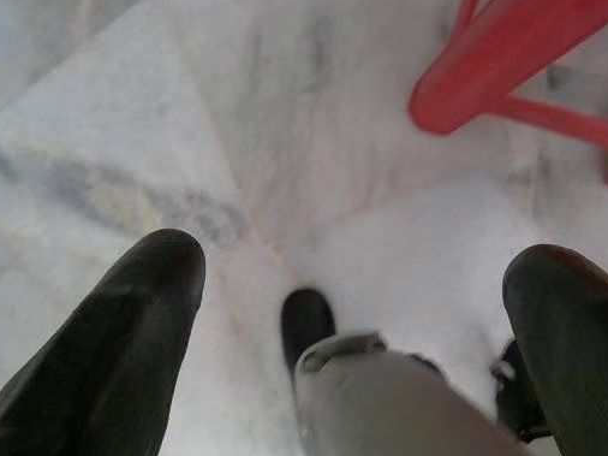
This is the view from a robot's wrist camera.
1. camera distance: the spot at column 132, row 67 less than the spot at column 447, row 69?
no
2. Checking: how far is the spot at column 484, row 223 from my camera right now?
25.2 in
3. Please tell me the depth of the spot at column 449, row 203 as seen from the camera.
25.1 in
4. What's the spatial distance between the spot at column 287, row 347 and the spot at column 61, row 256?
12.2 in
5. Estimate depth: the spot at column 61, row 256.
24.5 in
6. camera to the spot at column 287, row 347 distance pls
24.1 in
